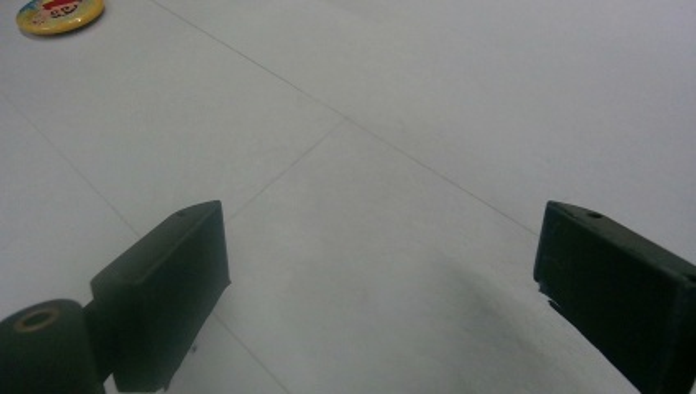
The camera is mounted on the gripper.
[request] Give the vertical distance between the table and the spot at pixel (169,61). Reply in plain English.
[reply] The spot at pixel (169,61) is 0 mm above the table.
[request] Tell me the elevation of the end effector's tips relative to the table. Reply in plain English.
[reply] The tool tip's height over the table is 17 mm.
